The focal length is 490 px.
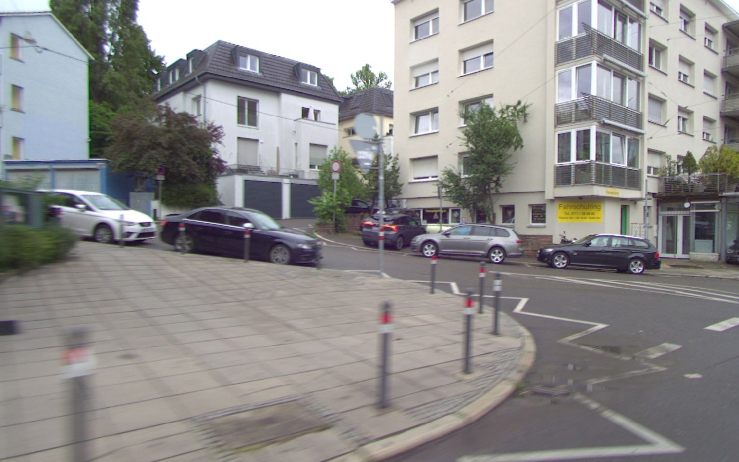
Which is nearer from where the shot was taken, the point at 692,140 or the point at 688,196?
the point at 688,196

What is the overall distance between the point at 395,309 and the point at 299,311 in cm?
157

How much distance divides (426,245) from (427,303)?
10.6 metres

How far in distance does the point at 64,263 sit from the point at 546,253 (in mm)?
15523

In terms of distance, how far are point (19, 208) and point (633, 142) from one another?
2492 centimetres

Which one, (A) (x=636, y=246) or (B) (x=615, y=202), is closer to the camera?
(A) (x=636, y=246)

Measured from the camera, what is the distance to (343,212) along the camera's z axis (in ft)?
93.0

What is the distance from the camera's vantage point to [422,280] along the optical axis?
1206cm

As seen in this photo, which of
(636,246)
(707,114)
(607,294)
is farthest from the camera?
(707,114)

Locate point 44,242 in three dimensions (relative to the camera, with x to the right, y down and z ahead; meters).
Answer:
(-6.38, 0.21, 9.97)

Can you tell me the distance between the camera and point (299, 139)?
39.2 metres

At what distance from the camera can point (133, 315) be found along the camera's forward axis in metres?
6.89

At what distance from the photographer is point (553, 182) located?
73.4 feet

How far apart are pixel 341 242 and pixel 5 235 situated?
14.3 m

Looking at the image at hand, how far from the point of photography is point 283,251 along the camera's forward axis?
1335 centimetres

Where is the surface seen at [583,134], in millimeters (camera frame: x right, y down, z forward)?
(9722, -4194, 21786)

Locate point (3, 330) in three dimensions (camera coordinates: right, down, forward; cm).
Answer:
(-426, 112, 593)

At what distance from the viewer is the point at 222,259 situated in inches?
492

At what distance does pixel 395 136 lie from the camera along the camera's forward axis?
102 ft

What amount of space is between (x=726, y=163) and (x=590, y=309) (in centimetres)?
1982

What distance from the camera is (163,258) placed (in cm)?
1196

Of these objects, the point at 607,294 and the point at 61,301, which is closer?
the point at 61,301

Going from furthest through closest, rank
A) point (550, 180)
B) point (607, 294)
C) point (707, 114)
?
point (707, 114) → point (550, 180) → point (607, 294)
